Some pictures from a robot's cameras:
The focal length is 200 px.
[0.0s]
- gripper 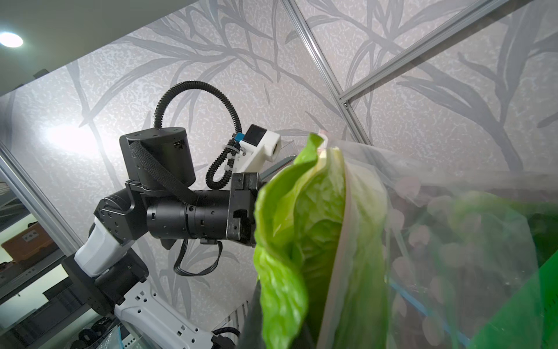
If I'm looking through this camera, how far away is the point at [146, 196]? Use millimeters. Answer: 222 mm
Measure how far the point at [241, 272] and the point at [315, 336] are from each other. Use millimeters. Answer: 731 mm
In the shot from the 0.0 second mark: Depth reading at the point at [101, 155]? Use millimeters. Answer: 624 mm
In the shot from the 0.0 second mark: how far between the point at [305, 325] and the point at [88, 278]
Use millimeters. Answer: 451 mm
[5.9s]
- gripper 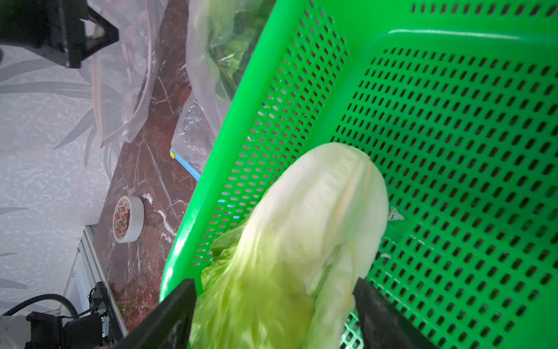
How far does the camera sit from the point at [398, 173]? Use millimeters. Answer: 169 mm
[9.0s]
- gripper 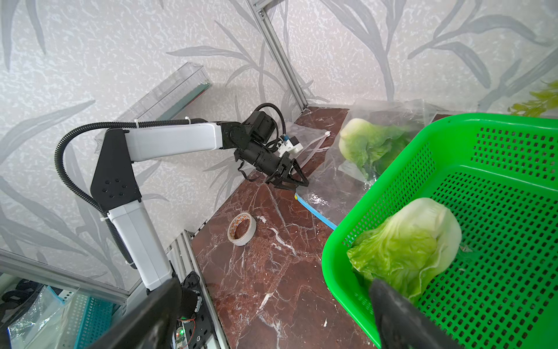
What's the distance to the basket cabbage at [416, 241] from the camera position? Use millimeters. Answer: 265 mm
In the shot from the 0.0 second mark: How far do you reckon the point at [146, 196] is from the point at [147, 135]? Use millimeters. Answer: 65 mm
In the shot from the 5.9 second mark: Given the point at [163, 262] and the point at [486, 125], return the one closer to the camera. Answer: The point at [486, 125]
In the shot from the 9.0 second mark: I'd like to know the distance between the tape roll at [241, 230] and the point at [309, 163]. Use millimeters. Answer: 296 mm
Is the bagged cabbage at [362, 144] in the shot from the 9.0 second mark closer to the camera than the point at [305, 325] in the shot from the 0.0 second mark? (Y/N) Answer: N
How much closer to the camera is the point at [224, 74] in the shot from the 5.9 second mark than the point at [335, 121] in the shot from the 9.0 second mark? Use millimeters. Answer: 491 mm
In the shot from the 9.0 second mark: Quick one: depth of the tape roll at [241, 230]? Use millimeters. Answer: 619 mm
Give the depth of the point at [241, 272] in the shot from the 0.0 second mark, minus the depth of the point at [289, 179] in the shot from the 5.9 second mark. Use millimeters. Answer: 593 mm
